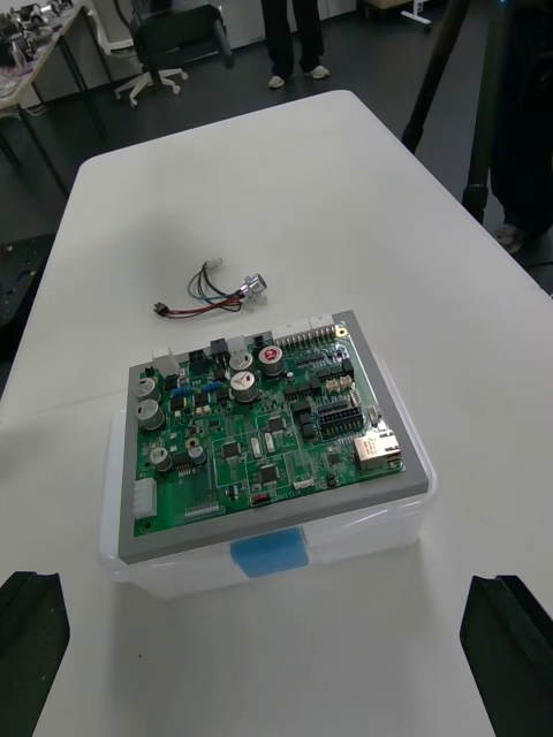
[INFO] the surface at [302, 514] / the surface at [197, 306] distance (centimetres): 44
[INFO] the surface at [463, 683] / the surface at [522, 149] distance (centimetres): 113
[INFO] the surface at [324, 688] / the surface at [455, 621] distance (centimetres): 11
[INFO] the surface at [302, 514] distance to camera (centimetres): 27
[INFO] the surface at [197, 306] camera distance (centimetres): 65
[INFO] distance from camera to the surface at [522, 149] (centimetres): 104
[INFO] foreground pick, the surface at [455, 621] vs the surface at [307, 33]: surface at [455, 621]
